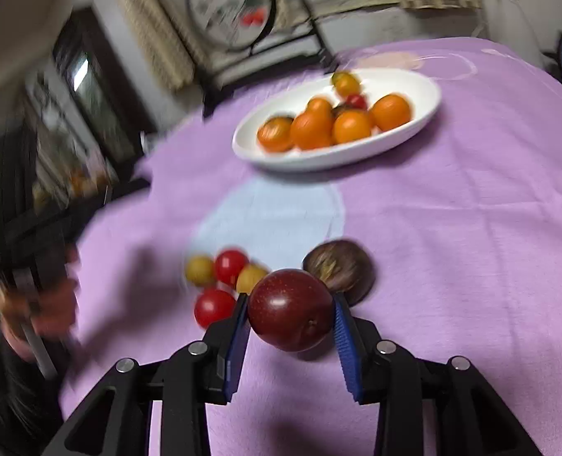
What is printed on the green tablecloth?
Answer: The tablecloth is purple, not green.
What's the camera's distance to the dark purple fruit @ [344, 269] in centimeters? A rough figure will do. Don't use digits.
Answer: thirteen centimetres
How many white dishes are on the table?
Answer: One
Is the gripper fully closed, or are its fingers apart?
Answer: Its fingers are apart.
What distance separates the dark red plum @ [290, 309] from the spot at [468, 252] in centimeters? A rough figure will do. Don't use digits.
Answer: eleven centimetres
